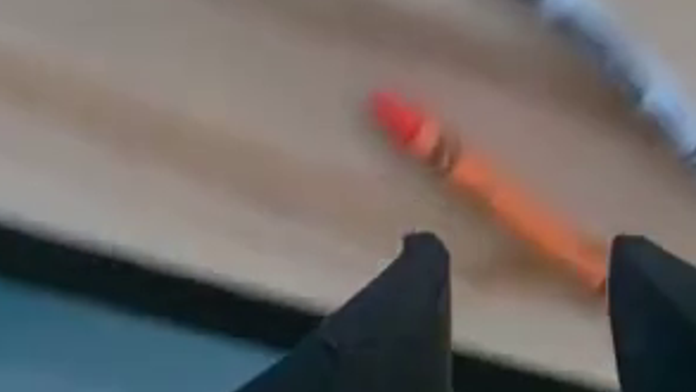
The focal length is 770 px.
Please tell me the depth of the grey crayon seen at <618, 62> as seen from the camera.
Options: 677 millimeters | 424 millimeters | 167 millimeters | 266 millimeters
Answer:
167 millimeters
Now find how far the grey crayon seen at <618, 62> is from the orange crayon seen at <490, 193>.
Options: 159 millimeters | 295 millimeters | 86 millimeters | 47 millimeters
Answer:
47 millimeters
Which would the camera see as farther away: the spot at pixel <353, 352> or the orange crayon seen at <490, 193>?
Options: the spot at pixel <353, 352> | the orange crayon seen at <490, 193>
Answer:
the orange crayon seen at <490, 193>
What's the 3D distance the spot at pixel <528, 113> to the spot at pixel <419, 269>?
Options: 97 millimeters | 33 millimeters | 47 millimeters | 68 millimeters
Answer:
97 millimeters
